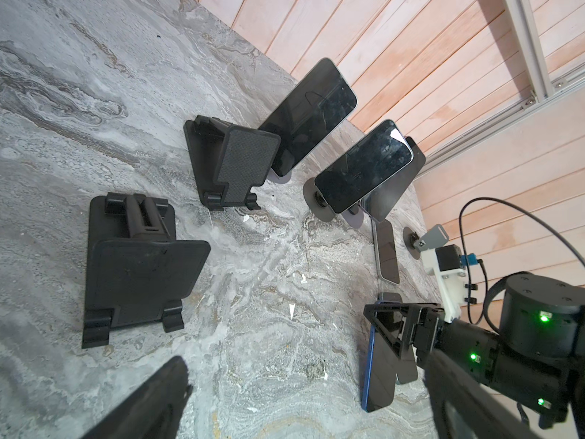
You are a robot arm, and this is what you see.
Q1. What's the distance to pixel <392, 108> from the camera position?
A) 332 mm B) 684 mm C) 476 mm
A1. B

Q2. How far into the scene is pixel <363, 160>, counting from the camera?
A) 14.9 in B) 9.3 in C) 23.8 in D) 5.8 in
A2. A

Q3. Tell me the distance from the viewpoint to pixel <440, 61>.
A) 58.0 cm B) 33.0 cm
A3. A

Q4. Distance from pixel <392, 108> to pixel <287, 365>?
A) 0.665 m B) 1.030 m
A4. A

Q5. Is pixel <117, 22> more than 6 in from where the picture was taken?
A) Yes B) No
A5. A

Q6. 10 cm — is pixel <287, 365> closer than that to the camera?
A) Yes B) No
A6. B

